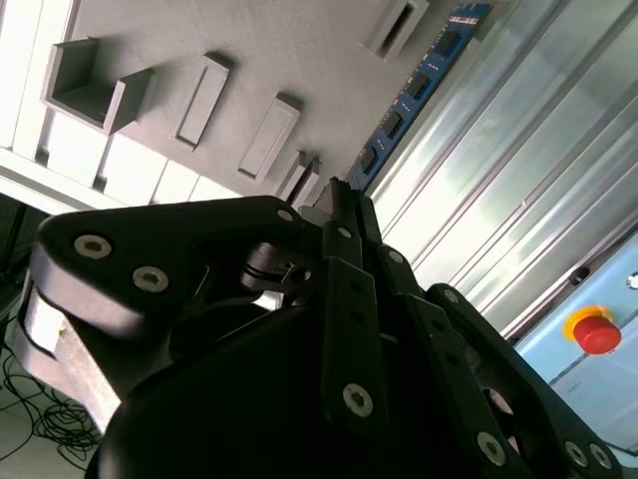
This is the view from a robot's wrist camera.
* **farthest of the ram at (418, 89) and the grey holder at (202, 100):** grey holder
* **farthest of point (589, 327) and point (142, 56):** point (589, 327)
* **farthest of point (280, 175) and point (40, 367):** point (280, 175)
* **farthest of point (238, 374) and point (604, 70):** point (604, 70)
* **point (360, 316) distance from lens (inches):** 3.4
